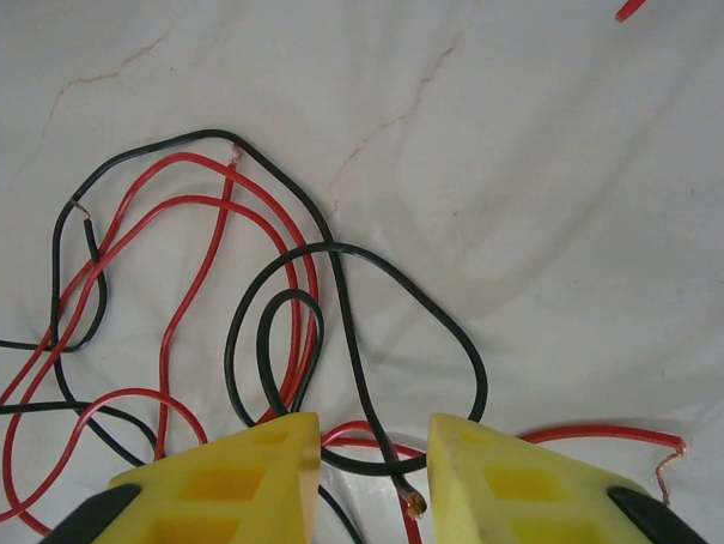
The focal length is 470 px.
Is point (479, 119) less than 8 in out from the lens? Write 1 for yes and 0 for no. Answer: 1
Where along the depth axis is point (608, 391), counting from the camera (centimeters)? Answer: It's 13.5 cm away.
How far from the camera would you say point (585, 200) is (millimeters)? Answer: 133 mm, roughly.
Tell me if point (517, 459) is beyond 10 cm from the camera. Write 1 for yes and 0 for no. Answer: 0
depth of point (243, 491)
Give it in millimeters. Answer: Estimated at 73 mm.
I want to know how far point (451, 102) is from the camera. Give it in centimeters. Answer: It's roughly 14.7 cm from the lens.
